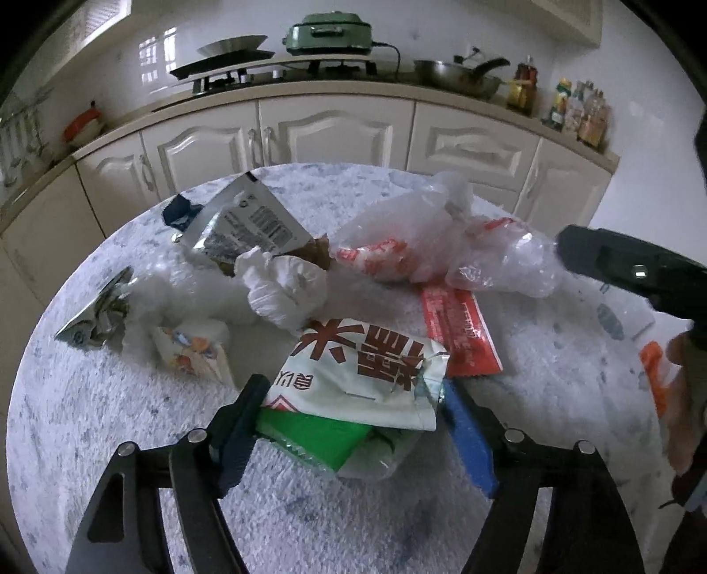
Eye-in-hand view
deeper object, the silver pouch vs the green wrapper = The silver pouch.
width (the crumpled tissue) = 1.5 inches.
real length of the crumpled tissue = 2.1 inches.
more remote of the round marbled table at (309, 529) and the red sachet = The red sachet.
